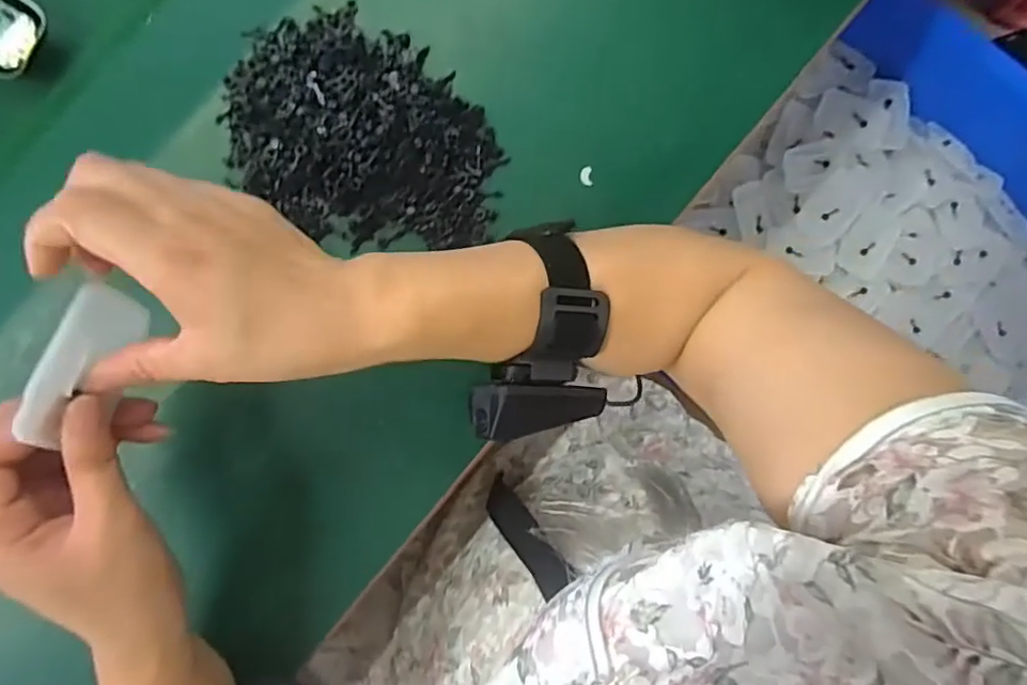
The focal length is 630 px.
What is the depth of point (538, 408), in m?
0.31
